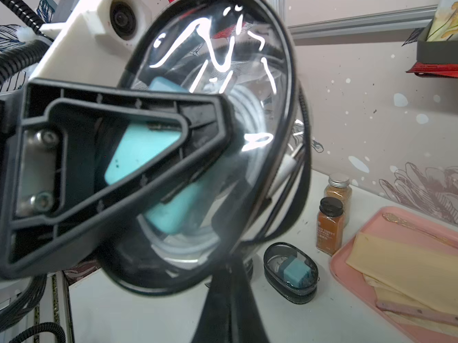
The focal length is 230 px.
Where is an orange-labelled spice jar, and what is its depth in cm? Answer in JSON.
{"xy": [330, 216], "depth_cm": 45.0}
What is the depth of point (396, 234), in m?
0.50
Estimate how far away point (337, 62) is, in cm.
65.7
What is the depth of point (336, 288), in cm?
41.9
